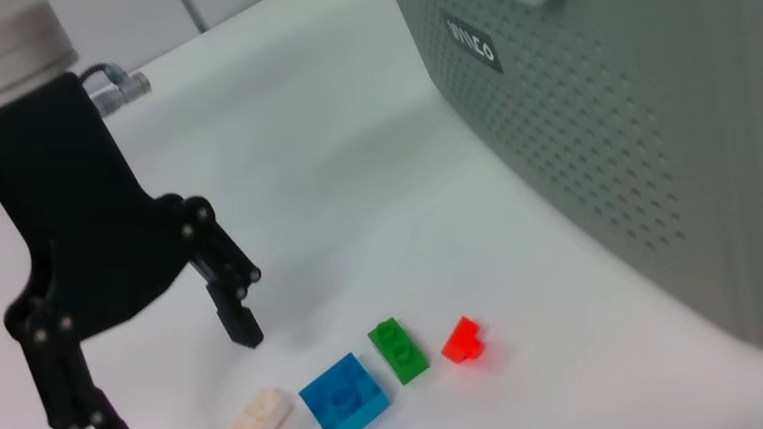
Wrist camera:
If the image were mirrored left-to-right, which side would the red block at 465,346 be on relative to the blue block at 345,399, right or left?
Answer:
left
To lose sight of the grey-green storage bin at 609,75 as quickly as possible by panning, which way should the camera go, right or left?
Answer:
left
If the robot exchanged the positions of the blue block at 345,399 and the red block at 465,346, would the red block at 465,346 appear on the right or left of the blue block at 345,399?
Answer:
left
